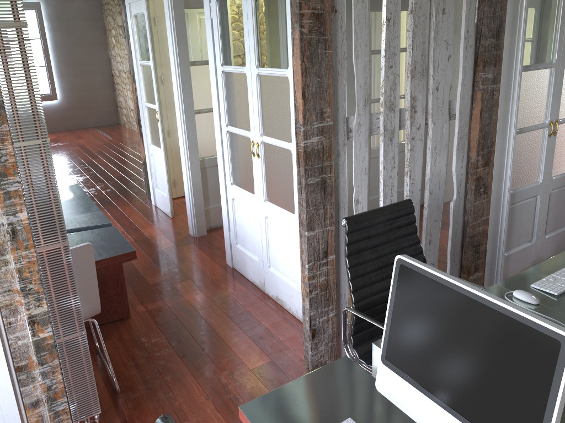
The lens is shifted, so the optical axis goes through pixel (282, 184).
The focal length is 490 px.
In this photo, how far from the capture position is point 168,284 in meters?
3.78

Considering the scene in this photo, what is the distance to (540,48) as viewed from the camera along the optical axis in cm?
320

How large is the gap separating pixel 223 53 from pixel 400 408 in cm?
268

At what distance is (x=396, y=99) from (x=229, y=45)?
131 centimetres

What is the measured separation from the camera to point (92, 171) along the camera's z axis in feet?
23.8

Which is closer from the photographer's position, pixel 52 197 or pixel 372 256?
pixel 52 197

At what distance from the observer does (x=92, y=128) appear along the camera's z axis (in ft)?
35.7

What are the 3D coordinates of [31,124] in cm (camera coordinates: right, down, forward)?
(-88, -21, 172)

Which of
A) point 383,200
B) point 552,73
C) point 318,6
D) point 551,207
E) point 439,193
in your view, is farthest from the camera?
point 551,207

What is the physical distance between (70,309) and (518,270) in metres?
3.13

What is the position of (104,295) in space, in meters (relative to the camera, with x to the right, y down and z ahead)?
(-1.18, 0.74, 3.24)

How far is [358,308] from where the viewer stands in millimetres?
2151

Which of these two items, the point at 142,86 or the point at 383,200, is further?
the point at 142,86

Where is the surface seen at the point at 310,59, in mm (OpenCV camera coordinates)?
(127, -560, 2186)

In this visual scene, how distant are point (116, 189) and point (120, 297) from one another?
3.26m

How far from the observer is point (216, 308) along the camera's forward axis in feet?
11.2

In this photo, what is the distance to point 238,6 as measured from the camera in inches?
123

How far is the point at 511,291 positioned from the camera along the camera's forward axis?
205 centimetres

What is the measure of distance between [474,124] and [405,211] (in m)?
1.00

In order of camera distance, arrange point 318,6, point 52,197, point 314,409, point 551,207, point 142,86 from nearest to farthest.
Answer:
1. point 314,409
2. point 52,197
3. point 318,6
4. point 551,207
5. point 142,86

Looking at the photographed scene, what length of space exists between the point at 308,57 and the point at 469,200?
1.57 m

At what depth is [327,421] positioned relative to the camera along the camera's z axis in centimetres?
141
